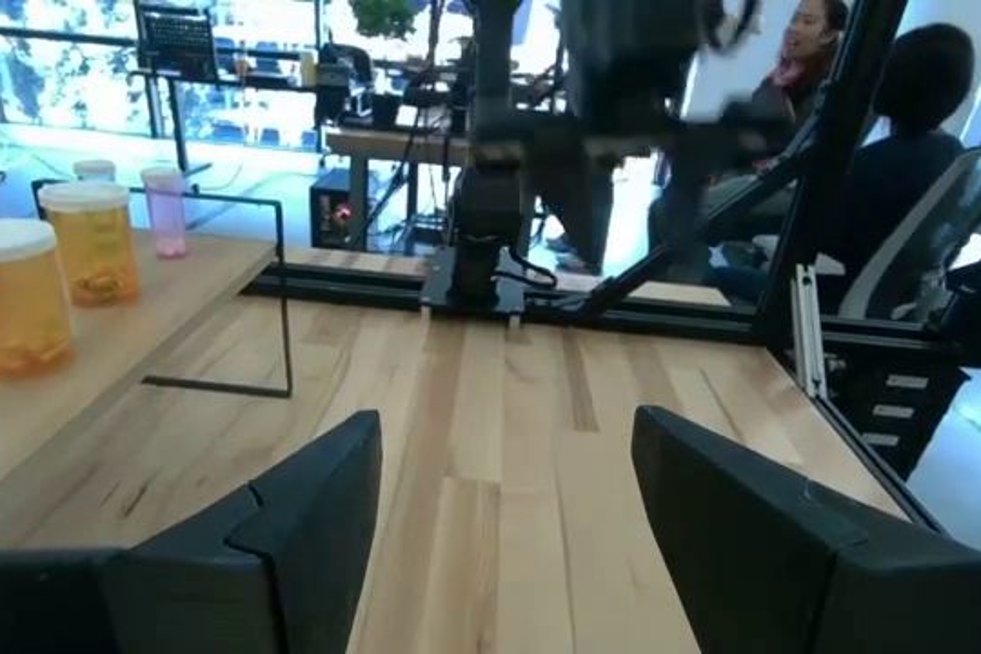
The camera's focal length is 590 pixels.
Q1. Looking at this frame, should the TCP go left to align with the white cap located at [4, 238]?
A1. yes

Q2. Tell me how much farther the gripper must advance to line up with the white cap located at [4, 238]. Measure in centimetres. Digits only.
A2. 15.8

